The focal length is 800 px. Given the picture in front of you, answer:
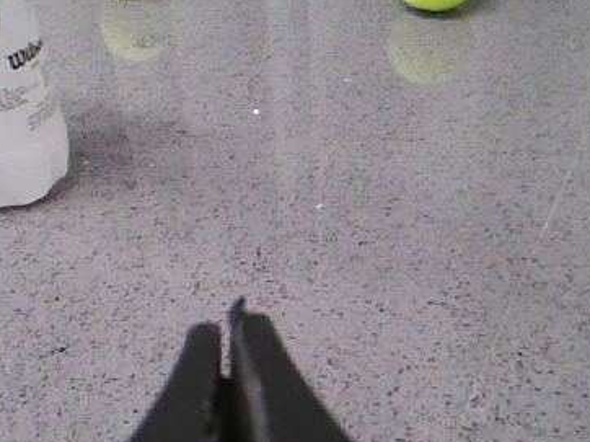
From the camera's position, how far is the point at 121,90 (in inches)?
21.61

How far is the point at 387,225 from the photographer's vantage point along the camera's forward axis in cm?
42.5

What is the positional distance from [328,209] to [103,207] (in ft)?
0.41

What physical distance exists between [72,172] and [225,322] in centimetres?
16.2

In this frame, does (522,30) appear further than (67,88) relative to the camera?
Yes

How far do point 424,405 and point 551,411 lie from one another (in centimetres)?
4.8

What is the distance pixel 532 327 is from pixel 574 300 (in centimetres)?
2.8

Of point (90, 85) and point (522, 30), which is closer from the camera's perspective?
point (90, 85)

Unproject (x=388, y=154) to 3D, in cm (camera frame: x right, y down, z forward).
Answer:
(5.5, -4.0, 47.8)

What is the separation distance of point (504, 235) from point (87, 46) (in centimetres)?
35.7

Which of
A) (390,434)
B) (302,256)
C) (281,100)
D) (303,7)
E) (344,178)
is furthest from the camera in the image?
(303,7)

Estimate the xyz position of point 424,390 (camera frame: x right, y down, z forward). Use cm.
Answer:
(5.2, 6.8, 33.9)

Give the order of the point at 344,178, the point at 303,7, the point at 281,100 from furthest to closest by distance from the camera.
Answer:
the point at 303,7 → the point at 281,100 → the point at 344,178

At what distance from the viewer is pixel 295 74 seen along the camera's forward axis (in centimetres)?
56.2

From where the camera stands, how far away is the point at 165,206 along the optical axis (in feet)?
1.44

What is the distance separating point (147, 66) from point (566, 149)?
0.29m

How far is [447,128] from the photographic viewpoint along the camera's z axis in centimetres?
50.0

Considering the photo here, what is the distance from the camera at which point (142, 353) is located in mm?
355

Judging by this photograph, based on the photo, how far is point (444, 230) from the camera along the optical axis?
1.380ft

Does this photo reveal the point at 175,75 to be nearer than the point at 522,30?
Yes

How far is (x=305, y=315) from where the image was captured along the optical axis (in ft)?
1.22

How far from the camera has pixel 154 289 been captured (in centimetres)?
38.7

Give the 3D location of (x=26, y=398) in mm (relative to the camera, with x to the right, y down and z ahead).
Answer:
(-112, 74, 335)
